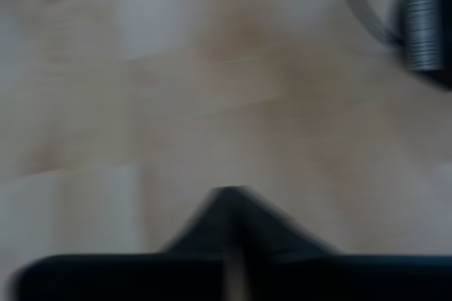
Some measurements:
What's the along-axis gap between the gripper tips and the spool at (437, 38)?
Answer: 4.4 centimeters.
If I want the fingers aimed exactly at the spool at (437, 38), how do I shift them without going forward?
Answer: 9.9 centimeters right / 6.2 centimeters up.
